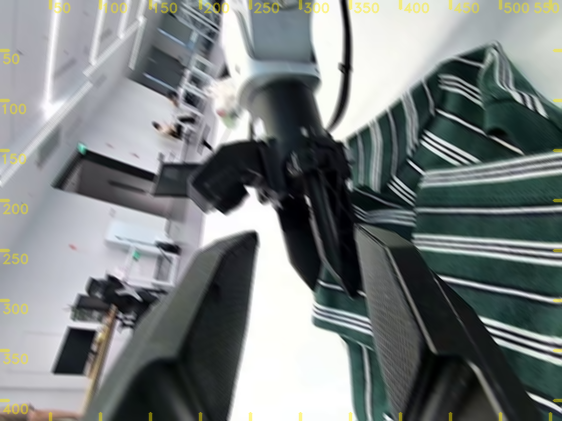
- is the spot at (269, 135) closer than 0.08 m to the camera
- nope
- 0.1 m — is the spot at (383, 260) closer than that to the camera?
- yep
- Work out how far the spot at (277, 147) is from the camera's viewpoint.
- ~0.172 m
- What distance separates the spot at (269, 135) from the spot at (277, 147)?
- ~0.014 m
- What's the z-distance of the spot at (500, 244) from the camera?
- ~0.142 m
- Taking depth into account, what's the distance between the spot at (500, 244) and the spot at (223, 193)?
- ~0.161 m
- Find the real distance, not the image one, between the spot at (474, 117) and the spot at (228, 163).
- ~0.172 m
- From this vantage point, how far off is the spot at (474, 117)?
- ~0.186 m
